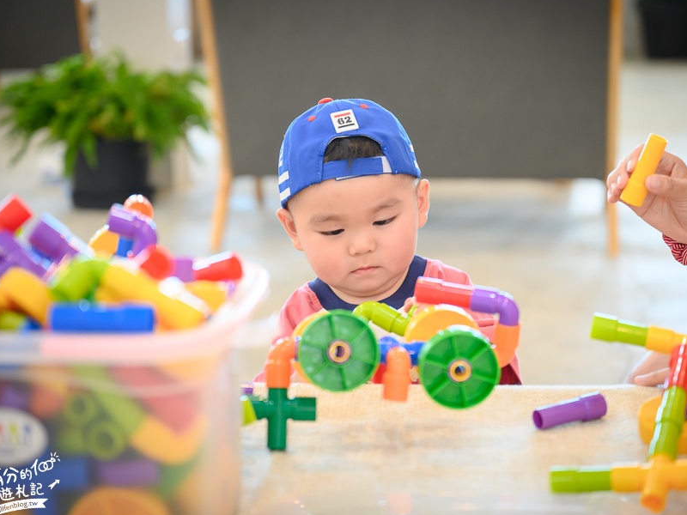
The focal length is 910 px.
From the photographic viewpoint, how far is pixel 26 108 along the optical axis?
11.2ft

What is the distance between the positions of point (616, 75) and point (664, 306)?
2.54ft

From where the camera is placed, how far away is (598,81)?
283 centimetres

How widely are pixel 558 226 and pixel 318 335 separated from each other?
9.17 ft

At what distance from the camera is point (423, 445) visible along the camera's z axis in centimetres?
74

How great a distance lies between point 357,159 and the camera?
101 centimetres

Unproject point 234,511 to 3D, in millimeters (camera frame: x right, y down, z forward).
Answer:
(-77, 179, 645)

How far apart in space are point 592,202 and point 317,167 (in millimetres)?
2843

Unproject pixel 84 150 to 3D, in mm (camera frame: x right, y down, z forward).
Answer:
(-936, -387, 3319)

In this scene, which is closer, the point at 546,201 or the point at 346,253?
the point at 346,253

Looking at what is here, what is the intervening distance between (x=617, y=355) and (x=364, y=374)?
1.71 meters

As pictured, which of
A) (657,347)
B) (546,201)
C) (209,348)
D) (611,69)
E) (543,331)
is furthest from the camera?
(546,201)

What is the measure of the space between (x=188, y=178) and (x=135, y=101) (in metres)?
0.65

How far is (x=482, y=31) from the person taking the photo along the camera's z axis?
9.32 ft

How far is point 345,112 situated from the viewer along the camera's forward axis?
3.30 feet

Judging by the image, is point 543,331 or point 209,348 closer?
point 209,348

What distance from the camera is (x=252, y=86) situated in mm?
2948

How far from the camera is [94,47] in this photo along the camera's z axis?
220 inches

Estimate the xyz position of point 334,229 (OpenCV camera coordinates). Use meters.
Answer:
(-0.01, -0.03, 1.04)

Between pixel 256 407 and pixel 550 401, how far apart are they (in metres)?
0.26

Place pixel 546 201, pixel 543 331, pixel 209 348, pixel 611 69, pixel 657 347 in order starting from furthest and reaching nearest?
pixel 546 201
pixel 611 69
pixel 543 331
pixel 657 347
pixel 209 348

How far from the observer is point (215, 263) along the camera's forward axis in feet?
2.16

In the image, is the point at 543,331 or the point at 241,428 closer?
the point at 241,428
